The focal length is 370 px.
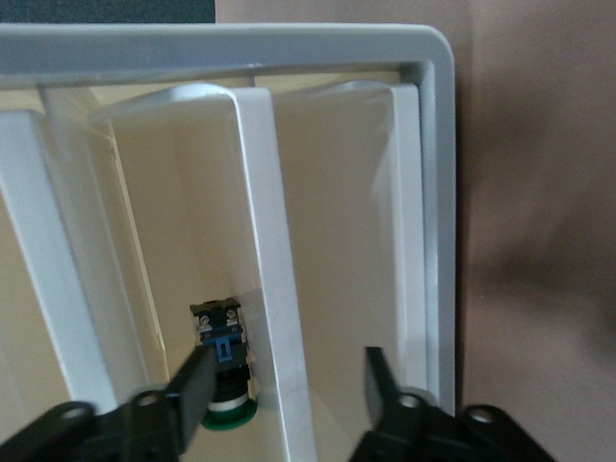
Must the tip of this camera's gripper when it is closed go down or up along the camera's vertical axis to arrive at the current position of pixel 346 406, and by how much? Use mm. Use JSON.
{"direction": "down", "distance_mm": 65}

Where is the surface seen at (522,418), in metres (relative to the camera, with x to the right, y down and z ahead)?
(0.090, 0.078, 0.158)

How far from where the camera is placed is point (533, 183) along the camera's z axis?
0.448 feet

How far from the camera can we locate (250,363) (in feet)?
0.80

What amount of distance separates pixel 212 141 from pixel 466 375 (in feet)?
0.56

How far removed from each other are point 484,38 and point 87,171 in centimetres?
17.8

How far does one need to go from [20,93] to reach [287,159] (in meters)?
0.20

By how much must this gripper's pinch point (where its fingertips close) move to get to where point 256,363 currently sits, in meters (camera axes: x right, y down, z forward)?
(-0.023, 0.016, 0.063)

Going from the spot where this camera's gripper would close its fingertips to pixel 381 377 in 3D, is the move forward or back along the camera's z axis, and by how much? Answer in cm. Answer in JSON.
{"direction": "back", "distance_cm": 3.3}

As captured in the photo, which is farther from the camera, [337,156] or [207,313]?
[207,313]

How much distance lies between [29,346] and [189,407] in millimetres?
172

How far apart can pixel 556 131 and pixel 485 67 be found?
40 mm

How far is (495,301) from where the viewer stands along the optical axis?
16.1 cm

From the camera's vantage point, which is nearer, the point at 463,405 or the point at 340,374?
the point at 463,405

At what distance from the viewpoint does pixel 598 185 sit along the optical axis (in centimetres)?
11.7

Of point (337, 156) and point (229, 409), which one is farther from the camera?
point (229, 409)

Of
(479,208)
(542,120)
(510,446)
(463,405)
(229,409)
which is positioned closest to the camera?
(510,446)

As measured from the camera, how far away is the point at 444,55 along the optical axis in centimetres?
14.8

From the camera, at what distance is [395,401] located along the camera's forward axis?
11.6cm

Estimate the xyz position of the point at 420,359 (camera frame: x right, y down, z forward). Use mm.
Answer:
(53, 60, 180)

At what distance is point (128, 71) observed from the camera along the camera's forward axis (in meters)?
0.10

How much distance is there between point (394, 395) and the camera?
4.73 inches

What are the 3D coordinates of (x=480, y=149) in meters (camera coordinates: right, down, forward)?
(0.071, -0.036, 0.155)

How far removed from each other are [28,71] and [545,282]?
0.579 feet

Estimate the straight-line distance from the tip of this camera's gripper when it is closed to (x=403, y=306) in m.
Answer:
0.06

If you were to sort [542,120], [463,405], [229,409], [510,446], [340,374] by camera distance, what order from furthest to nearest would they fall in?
[340,374] > [229,409] > [463,405] > [542,120] > [510,446]

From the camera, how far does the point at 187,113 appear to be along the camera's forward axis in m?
0.17
